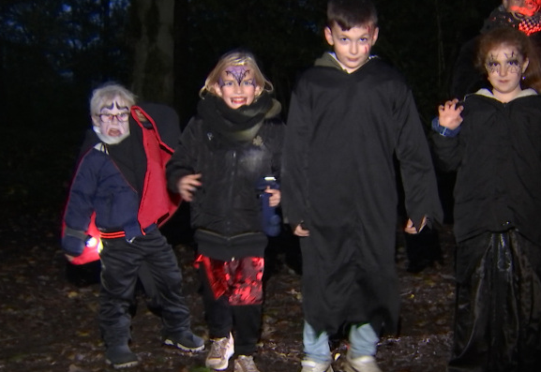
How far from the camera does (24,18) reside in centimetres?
4144

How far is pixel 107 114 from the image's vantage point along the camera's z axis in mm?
5318

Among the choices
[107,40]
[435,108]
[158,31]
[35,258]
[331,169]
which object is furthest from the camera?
[107,40]

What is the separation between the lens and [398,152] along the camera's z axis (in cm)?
461

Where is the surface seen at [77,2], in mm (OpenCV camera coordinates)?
(-9990, -9508, 42460)

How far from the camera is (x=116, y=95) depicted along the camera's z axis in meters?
5.34

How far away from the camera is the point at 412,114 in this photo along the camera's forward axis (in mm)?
4561

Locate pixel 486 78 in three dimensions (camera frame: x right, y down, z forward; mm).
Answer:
(1306, -653, 4923)

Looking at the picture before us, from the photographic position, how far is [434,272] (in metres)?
7.94

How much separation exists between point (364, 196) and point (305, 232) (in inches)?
15.3

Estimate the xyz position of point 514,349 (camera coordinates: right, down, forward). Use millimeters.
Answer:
(1359, 910, 4560)

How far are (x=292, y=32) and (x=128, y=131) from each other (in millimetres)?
13420

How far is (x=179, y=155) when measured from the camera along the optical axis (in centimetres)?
511

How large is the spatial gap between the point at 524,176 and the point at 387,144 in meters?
0.77

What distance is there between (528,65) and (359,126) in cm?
109

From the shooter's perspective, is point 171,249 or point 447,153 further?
point 171,249

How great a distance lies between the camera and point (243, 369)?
16.4 feet

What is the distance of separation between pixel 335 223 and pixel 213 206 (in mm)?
864

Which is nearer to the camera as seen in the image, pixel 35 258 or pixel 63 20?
pixel 35 258

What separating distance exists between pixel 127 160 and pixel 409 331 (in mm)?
2414

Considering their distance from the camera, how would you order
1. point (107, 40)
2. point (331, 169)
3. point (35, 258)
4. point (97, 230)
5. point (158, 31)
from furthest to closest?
point (107, 40) → point (158, 31) → point (35, 258) → point (97, 230) → point (331, 169)

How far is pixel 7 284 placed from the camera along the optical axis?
8.12 meters

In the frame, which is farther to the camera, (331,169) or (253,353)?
(253,353)
